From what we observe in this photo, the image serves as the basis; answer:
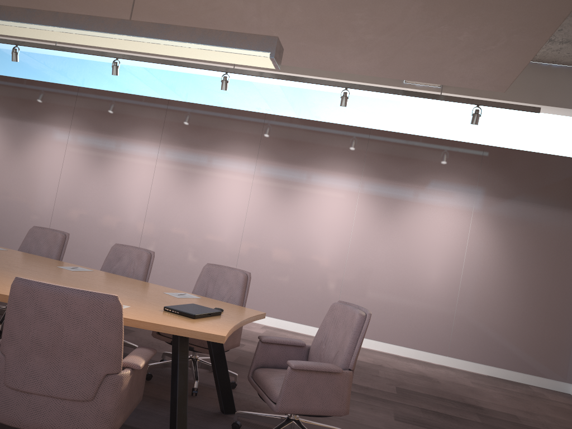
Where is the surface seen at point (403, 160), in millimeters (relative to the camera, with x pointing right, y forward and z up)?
(1640, 6941, 755)

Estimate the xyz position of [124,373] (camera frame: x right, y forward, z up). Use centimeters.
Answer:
(-72, 222, -71)

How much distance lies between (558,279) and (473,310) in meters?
1.15

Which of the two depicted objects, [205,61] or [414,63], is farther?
[205,61]

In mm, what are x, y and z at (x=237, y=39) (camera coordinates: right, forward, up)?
(-305, 3130, 1107)

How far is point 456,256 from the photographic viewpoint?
6.72 meters

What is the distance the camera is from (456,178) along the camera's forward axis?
268 inches

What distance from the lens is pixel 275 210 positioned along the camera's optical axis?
23.6 ft

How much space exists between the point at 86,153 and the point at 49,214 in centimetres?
113

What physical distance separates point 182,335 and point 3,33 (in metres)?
2.69

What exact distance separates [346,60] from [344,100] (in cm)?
106

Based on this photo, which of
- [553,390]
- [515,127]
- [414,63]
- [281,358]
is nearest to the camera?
[281,358]

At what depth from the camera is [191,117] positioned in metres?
7.54

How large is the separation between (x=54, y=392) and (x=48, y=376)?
2.7 inches

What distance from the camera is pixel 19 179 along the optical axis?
7974 millimetres

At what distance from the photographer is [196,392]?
12.3 ft

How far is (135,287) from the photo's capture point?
3.62 m

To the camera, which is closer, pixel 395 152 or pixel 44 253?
pixel 44 253

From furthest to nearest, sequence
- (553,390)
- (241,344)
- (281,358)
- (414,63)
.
1. (553,390)
2. (241,344)
3. (414,63)
4. (281,358)

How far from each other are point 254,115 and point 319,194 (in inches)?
60.2

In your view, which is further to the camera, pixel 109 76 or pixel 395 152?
pixel 109 76

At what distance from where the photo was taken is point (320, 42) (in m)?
4.48

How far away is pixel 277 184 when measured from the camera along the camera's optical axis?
285 inches
